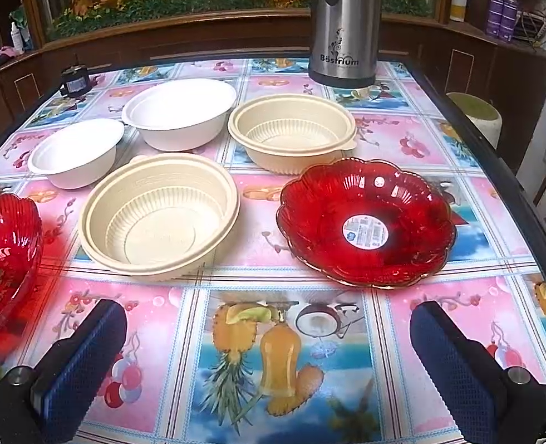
Question: What's the distance to the colourful fruit-print cloth at pixel x=273, y=354 from the camera position in centimeters? Leave out the unit.
Answer: 23.3

Question: Check whether the distance from the camera to the big beige bowl at pixel x=160, y=212 exceeds 20 cm. Write 1 for yes and 0 for no.
Answer: 1

Question: the depth at the smaller beige bowl at pixel x=290, y=131 in centimeters? Leave out the unit.
Answer: 43.8

Question: Could you check which is nearer to the camera, the sticker at pixel x=365, y=223 or the spot at x=33, y=6?
Answer: sticker at pixel x=365, y=223

Question: The spot at x=375, y=16 is how far from the camera in centimeters? Leave out the unit.
Answer: 47.9

